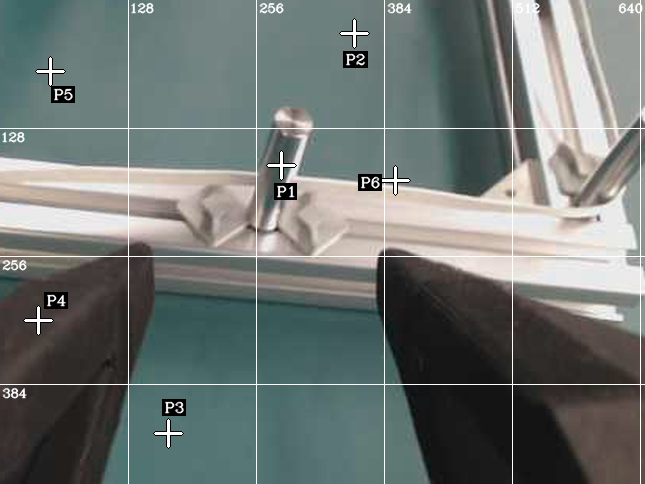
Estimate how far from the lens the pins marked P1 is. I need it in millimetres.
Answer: around 307 mm
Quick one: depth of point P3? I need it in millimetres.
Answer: around 318 mm
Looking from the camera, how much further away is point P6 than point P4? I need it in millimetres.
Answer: around 293 mm
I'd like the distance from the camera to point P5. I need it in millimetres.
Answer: around 387 mm
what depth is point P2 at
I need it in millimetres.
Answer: around 440 mm
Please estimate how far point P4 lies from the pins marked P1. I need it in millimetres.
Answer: around 205 mm
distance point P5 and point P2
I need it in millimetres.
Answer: around 135 mm
